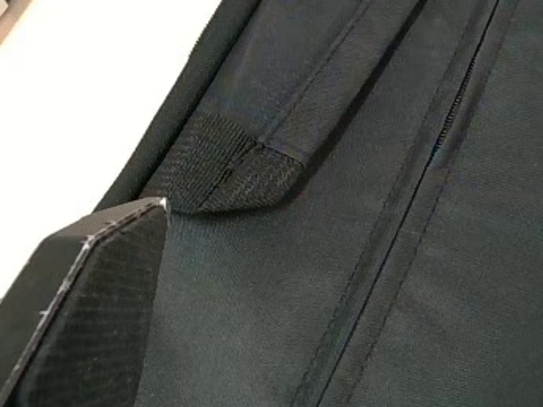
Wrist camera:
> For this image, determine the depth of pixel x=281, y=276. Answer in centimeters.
About 20.7 cm.
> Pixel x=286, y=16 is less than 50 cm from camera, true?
Yes.
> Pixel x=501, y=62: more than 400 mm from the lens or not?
No.
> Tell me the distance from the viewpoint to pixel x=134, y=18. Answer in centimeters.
About 24.4 cm.
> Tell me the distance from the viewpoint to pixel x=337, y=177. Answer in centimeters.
About 21.7 cm.
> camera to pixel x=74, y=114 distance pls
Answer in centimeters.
About 22.9 cm.
